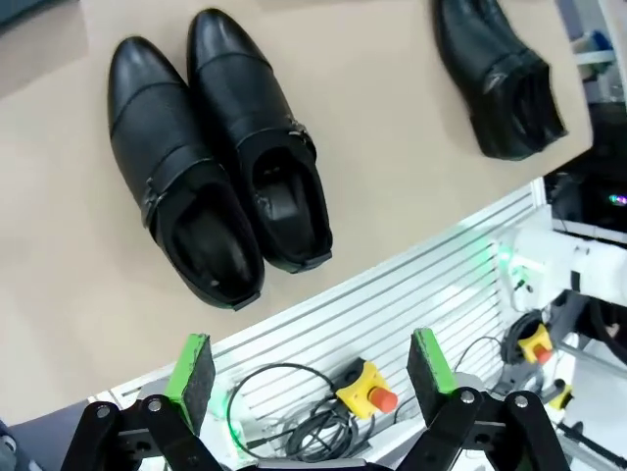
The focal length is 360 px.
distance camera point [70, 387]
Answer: 12.1 in
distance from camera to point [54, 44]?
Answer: 10.0 in
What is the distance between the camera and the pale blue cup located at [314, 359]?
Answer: no pale blue cup in view
